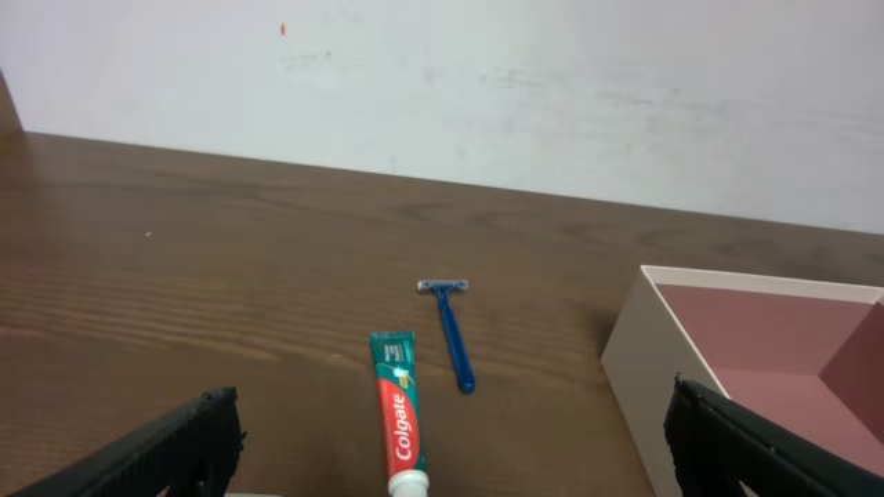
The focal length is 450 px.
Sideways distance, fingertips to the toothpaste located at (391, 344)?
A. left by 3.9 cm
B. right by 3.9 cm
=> A. left by 3.9 cm
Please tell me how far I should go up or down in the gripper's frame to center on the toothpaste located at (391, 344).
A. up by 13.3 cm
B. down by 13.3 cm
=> B. down by 13.3 cm
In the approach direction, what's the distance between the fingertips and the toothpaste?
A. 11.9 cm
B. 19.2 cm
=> B. 19.2 cm
